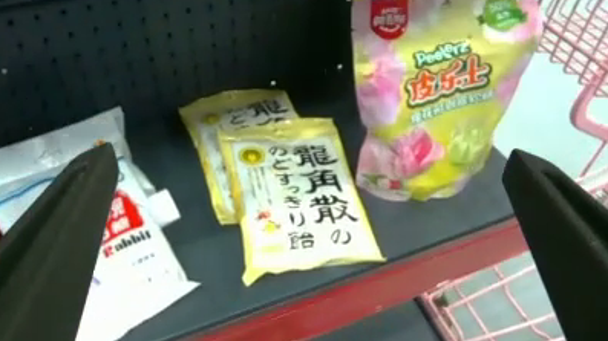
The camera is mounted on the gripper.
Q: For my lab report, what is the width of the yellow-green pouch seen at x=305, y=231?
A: 0.120 m.
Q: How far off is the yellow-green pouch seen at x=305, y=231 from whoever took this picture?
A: 0.469 m.
